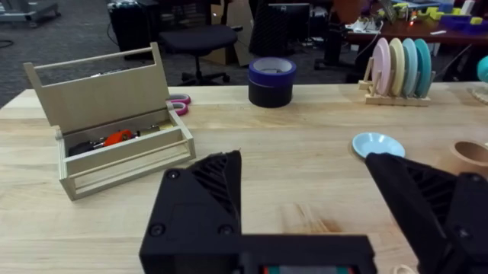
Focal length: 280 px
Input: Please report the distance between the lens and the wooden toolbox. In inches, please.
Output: 18.5
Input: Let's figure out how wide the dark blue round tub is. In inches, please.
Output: 3.5
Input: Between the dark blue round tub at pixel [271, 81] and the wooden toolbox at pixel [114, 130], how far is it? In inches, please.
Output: 11.8
